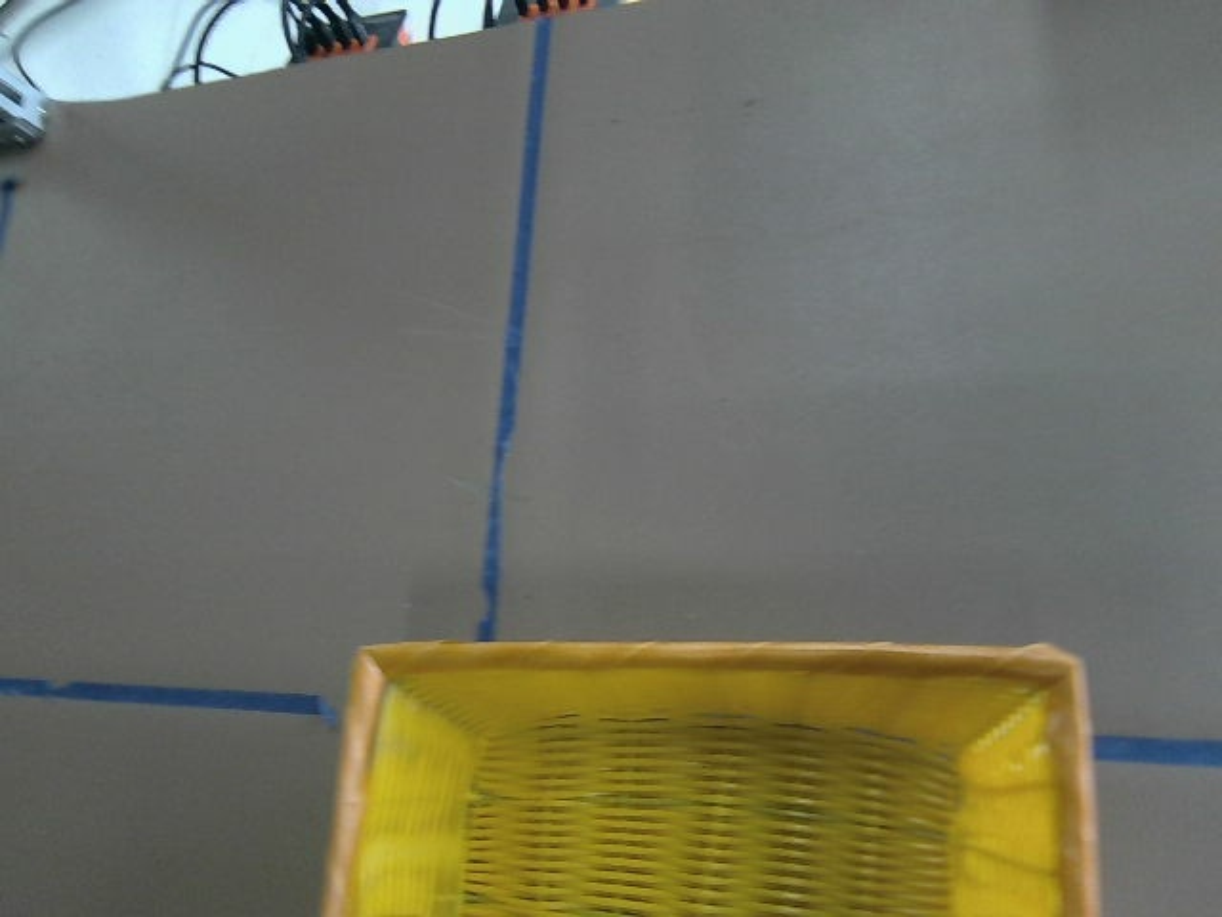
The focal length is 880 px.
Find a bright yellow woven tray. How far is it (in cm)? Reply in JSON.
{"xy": [524, 778], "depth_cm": 41.2}
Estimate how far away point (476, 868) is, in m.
0.410
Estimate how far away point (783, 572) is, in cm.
41.3
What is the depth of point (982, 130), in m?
0.440
